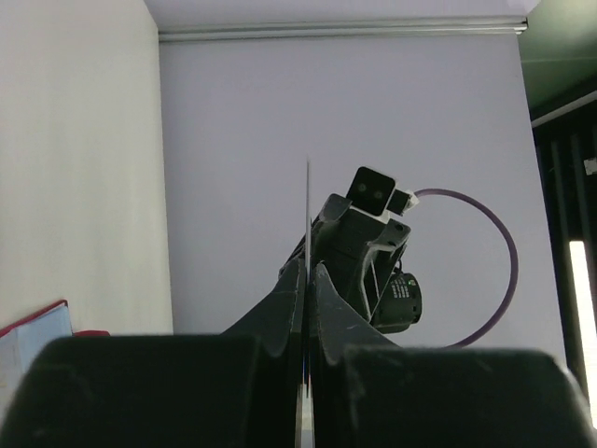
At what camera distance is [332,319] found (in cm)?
8.7

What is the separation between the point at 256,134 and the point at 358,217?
605mm

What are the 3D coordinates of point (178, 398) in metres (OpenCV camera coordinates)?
(-0.011, 0.015, 0.031)

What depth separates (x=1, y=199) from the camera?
1.011 ft

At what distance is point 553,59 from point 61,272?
77.84 inches

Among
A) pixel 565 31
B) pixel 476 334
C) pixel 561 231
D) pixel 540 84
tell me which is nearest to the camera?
pixel 476 334

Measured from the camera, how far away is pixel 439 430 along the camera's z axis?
2.9cm

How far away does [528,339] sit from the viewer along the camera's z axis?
859mm

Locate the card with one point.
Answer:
(309, 210)

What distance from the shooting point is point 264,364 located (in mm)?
43

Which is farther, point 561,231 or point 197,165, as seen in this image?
point 561,231

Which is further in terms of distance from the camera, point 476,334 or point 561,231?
point 561,231

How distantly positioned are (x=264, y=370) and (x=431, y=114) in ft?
3.141

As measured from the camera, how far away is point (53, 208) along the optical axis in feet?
1.253

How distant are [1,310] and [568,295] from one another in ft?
7.050

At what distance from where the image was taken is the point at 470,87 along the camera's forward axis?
0.900m

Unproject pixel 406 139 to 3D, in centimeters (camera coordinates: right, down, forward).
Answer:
(25.3, -20.9, 89.3)

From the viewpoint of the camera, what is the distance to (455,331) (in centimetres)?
86.2
